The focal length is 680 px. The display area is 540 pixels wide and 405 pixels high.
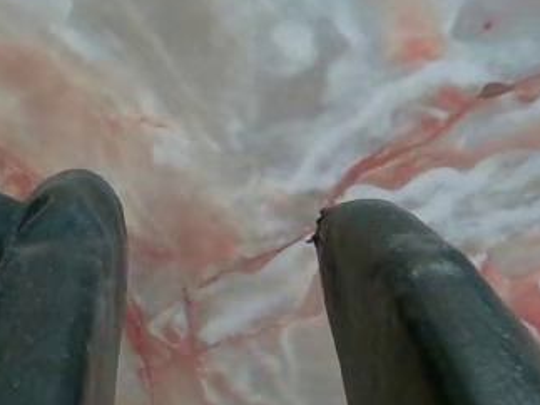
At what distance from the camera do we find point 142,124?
399 mm

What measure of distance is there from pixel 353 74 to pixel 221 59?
0.071 meters

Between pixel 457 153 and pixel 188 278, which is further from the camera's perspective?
pixel 188 278

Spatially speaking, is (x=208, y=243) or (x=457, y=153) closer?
(x=457, y=153)

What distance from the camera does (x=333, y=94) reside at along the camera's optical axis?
1.208 feet

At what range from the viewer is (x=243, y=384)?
0.510 m

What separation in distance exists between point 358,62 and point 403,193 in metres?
0.083

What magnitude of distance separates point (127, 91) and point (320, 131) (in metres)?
0.113

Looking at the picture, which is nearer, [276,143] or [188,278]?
[276,143]

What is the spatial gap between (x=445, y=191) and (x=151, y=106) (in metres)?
0.175

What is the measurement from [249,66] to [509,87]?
13.2 cm

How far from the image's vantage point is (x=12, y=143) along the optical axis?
42.4 centimetres

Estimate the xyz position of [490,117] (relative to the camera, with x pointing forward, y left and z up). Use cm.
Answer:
(36.1, -11.3, 4.3)

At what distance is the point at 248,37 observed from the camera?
1.175 feet

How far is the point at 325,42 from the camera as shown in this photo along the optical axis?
0.353m

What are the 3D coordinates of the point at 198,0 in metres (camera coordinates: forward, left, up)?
(0.352, 0.038, 0.105)

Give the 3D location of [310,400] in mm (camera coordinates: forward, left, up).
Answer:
(506, -29, -149)

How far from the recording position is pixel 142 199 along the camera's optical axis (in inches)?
16.91

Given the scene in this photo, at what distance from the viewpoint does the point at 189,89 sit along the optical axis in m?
0.381

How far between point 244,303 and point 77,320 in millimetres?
402

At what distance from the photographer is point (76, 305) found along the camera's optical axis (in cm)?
6.7
